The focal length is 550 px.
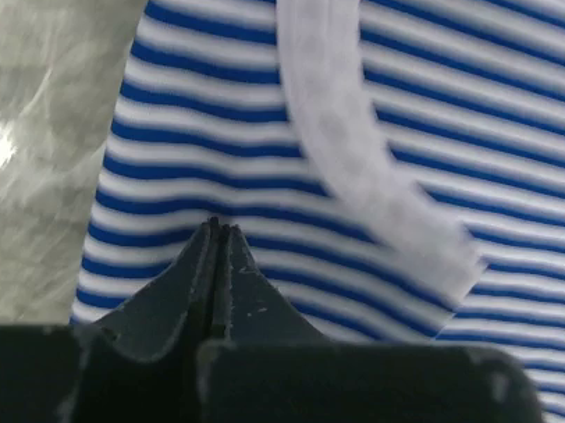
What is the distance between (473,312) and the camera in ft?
0.61

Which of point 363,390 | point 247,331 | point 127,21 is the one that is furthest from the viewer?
point 127,21

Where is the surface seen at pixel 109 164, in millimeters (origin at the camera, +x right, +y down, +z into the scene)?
(-44, -12, 135)

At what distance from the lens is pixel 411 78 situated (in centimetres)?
14.6

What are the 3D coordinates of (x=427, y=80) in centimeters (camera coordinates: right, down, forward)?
(3.9, -3.6, 14.7)

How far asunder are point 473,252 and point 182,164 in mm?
97

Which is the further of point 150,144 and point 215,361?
point 150,144

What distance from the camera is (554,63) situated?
157 millimetres

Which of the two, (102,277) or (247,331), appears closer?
(247,331)

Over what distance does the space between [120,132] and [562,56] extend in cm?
12.5

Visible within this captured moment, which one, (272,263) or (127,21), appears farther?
(272,263)

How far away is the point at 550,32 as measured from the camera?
15.2 cm

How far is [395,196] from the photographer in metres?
0.16

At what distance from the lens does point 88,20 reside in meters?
0.12

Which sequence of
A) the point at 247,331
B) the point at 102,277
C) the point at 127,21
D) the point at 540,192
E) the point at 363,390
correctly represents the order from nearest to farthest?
the point at 363,390 → the point at 247,331 → the point at 127,21 → the point at 102,277 → the point at 540,192

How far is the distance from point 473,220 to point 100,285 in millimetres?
112

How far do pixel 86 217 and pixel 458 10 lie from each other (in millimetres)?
112

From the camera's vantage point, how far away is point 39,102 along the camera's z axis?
0.13 m

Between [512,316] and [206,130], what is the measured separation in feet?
0.41

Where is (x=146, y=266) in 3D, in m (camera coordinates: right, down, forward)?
(-0.037, 0.015, 0.149)

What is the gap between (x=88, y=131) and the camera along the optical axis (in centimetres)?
13.3

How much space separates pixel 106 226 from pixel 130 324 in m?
0.07

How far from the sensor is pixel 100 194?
13.8cm
